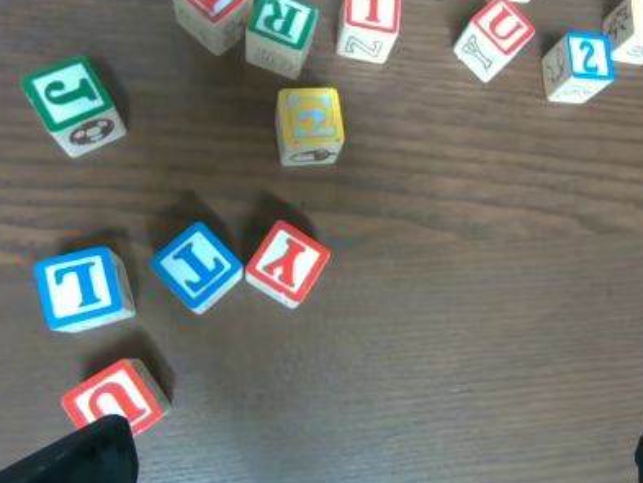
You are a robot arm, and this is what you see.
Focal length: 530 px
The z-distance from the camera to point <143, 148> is 11in.
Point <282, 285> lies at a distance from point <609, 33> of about 11in.
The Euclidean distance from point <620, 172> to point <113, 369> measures 12in.
